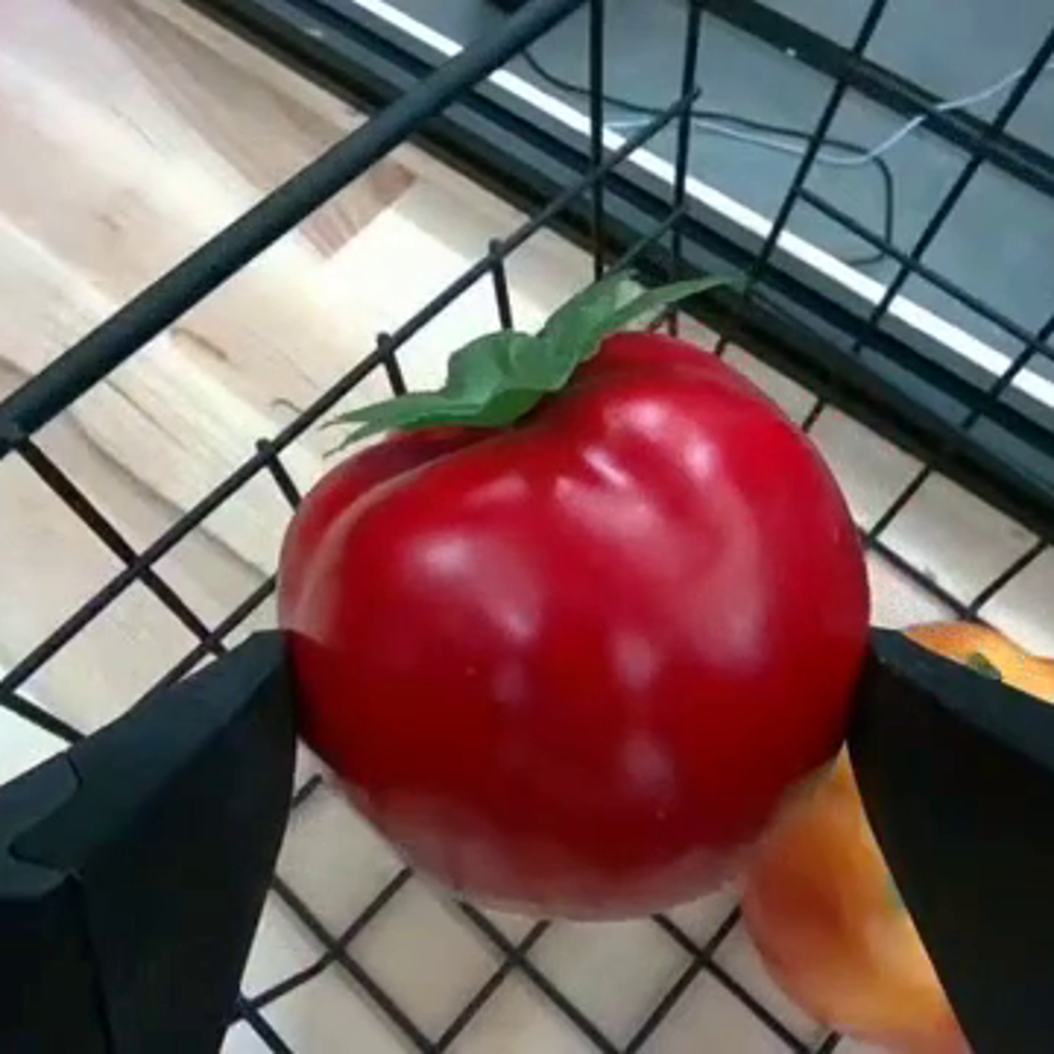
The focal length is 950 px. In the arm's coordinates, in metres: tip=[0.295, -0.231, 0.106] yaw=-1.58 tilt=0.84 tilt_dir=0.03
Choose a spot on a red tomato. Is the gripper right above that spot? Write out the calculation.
Red tomato: at (578, 575)
Spot straight below the gripper: (596, 682)
Error right in the image ≈ -0.003 m
Error up in the image ≈ 0.002 m
Image right, in the arm's axes = (cos(yaw), sin(yaw)) = (cos(-1.58), sin(-1.58)) = (-0.009, -1.000)
Image up, in the arm's axes = (-sin(yaw), cos(yaw)) = (1.000, -0.009)
Move = error right * image right + error up * image up = -0.003 * (-0.009, -1.000) + 0.002 * (1.000, -0.009) = (0.002, 0.003) m
Target = tip + move = (0.295, -0.231) + (0.002, 0.003) = (0.297, -0.228) m
Length of the move = sqrt(0.002^2 + 0.003^2) = 0.004 m
Lined up (within 0.02 m)? 0.004 < 0.02, so yes
